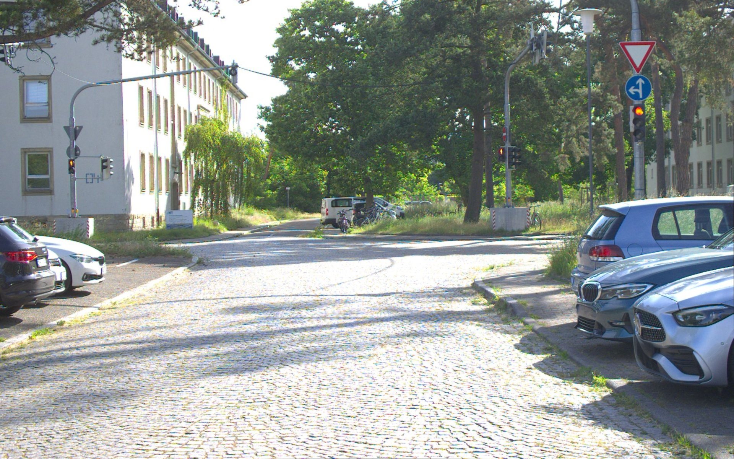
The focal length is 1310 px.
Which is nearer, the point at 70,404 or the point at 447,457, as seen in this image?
the point at 447,457

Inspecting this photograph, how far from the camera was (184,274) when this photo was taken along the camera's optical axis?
28762 millimetres

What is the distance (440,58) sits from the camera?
55.0 m

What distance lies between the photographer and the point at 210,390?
34.6 ft

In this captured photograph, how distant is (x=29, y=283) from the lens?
54.6ft

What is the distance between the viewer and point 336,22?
71.5 meters

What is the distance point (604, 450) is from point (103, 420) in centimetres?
350

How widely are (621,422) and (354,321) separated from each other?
7.39 metres

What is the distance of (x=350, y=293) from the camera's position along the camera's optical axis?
838 inches

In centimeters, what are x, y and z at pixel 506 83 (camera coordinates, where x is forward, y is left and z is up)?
(5478, -594, 587)

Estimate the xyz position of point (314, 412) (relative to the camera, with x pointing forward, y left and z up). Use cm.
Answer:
(936, 36, -133)

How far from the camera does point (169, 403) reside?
9.91 m

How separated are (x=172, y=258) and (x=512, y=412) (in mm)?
25058

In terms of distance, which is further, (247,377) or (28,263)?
(28,263)

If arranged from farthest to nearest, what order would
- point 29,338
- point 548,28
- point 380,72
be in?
1. point 380,72
2. point 548,28
3. point 29,338

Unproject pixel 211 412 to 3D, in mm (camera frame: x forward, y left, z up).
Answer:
(9414, 1101, -1342)

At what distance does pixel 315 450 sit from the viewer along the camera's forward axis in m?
7.96

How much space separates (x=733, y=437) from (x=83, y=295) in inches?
603

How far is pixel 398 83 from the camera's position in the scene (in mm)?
58215

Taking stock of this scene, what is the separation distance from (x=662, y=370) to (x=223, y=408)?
3402 mm

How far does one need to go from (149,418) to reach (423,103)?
48759mm

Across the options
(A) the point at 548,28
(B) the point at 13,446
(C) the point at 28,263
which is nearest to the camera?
(B) the point at 13,446

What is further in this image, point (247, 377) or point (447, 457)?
point (247, 377)
